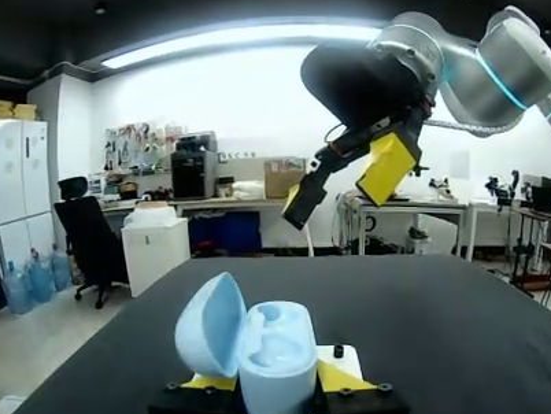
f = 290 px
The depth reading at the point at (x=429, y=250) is 2.70 meters.
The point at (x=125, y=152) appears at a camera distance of 3.23 meters.
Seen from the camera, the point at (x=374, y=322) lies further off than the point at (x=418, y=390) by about 0.14 meters.
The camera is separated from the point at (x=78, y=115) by 3.03 meters.
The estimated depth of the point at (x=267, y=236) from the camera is 3.11 meters.
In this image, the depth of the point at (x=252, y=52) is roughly 3.04 meters.
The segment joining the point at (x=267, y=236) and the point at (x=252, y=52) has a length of 2.14 meters.
